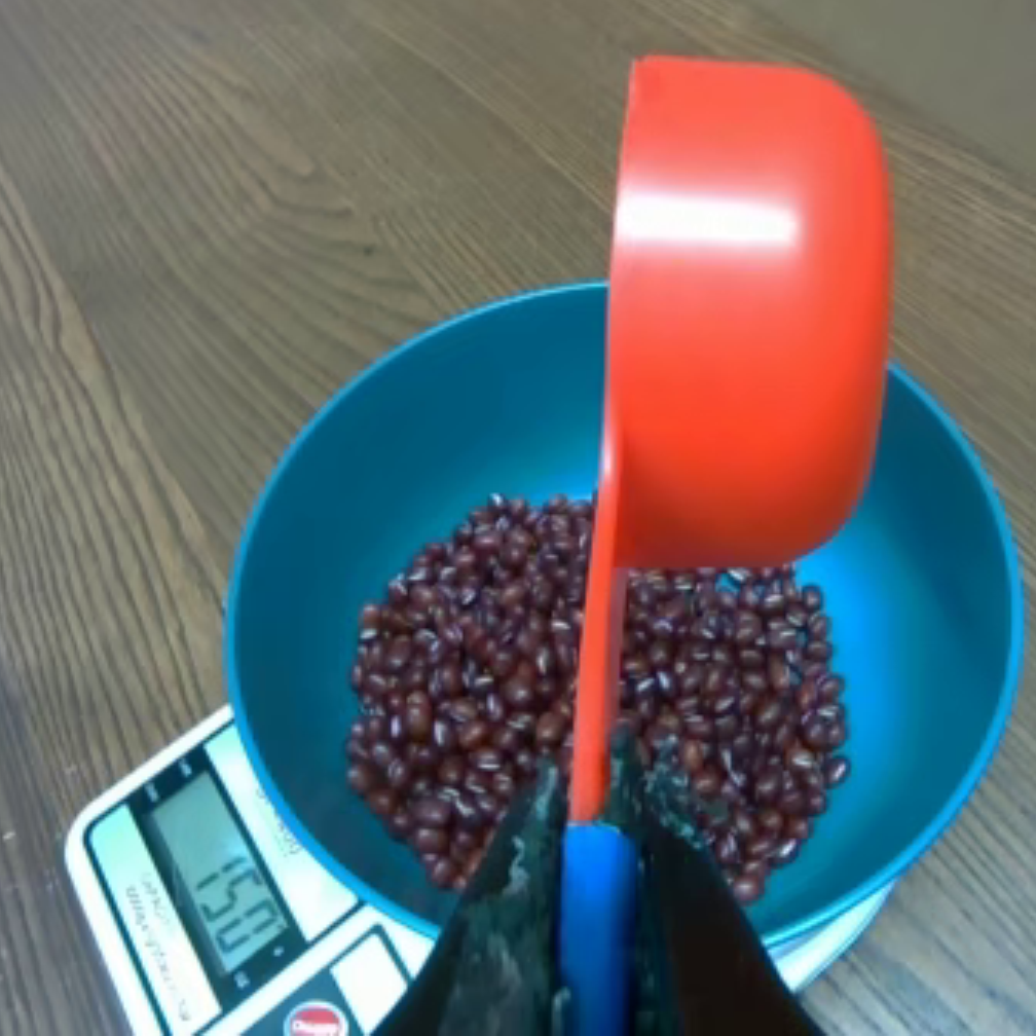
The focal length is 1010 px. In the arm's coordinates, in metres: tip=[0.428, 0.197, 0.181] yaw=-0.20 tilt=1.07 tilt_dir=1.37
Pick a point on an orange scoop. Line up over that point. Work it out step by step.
Orange scoop: at (747, 269)
Spot straight below the gripper: (624, 844)
Gap right in the picture ~ 0.012 m
Gap up in the picture ~ 0.047 m
Picture right, in the arm's axes = (cos(yaw), sin(yaw)) = (cos(-0.20), sin(-0.20)) = (0.980, -0.199)
Picture up, in the arm's axes = (-sin(yaw), cos(yaw)) = (0.199, 0.980)
Move = gap right * picture right + gap up * picture up = 0.012 * (0.980, -0.199) + 0.047 * (0.199, 0.980) = (0.021, 0.044) m
Target = tip + move = (0.428, 0.197) + (0.021, 0.044) = (0.449, 0.241) m
Length of the move = sqrt(0.021**2 + 0.044**2) = 0.049 m
Lined up before the move (within 0.02 m)? 0.049 >= 0.02, so no
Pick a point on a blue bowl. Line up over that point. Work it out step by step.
Blue bowl: at (460, 423)
Spot straight below the gripper: (624, 844)
Gap right in the picture ~ -0.047 m
Gap up in the picture ~ 0.148 m
Picture right, in the arm's axes = (cos(yaw), sin(yaw)) = (cos(-0.20), sin(-0.20)) = (0.980, -0.199)
Picture up, in the arm's axes = (-sin(yaw), cos(yaw)) = (0.199, 0.980)
Move = gap right * picture right + gap up * picture up = -0.047 * (0.980, -0.199) + 0.148 * (0.199, 0.980) = (-0.017, 0.154) m
Target = tip + move = (0.428, 0.197) + (-0.017, 0.154) = (0.411, 0.351) m
Length of the move = sqrt((-0.017)**2 + 0.154**2) = 0.155 m
Lined up before the move (within 0.02 m)? 0.155 >= 0.02, so no
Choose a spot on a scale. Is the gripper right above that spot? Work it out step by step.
Scale: at (248, 948)
Spot straight below the gripper: (624, 844)
Gap right in the picture ~ -0.096 m
Gap up in the picture ~ 0.025 m (measured in the arm's xy plane; from this camera angle, the point appears below the landing spot)
Picture right, in the arm's axes = (cos(yaw), sin(yaw)) = (cos(-0.20), sin(-0.20)) = (0.980, -0.199)
Picture up, in the arm's axes = (-sin(yaw), cos(yaw)) = (0.199, 0.980)
Move = gap right * picture right + gap up * picture up = -0.096 * (0.980, -0.199) + 0.025 * (0.199, 0.980) = (-0.089, 0.044) m
Target = tip + move = (0.428, 0.197) + (-0.089, 0.044) = (0.339, 0.241) m
Length of the move = sqrt((-0.089)**2 + 0.044**2) = 0.099 m
Lined up (within 0.02 m)? 0.099 >= 0.02, so no
